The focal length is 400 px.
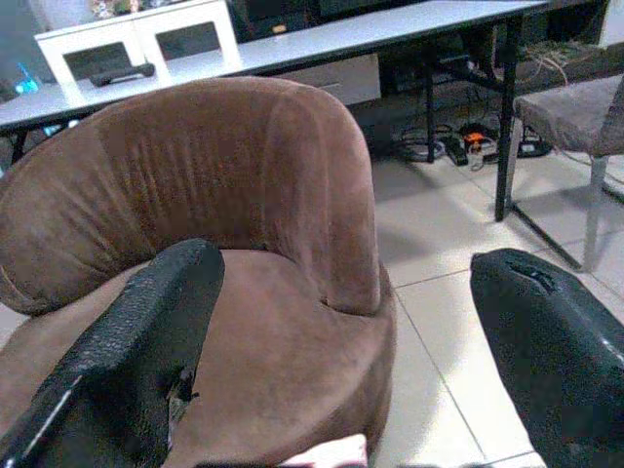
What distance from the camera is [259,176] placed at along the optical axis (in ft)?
2.715

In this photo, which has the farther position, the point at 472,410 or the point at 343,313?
the point at 472,410

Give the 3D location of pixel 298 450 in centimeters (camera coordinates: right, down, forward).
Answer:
(-2.4, 30.3, 55.2)

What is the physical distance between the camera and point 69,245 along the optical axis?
867mm

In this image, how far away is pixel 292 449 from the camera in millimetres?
548

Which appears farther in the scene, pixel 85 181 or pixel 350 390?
pixel 85 181

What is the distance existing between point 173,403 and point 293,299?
2.221 ft

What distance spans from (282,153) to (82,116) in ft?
2.069

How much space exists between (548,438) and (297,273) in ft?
2.437

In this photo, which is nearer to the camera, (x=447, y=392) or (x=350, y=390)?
(x=350, y=390)

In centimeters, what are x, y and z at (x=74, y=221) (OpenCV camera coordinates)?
(-53.3, -2.6, 87.2)

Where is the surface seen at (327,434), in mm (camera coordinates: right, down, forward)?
(16, 292, 576)

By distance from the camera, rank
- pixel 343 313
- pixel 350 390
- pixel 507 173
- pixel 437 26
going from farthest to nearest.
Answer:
pixel 507 173, pixel 437 26, pixel 343 313, pixel 350 390

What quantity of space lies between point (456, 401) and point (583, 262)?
617 millimetres

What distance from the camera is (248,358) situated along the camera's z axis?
0.629 metres

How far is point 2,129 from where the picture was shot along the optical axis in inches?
39.45

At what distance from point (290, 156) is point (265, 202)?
5.39 inches

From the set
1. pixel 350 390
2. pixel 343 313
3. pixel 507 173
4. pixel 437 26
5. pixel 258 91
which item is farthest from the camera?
pixel 507 173

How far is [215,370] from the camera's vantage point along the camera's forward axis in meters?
0.618

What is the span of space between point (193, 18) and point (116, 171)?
0.875 meters

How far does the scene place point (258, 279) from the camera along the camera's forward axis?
0.808 meters

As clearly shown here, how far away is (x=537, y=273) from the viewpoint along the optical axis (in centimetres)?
7.9

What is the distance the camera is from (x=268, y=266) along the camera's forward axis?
2.779 feet
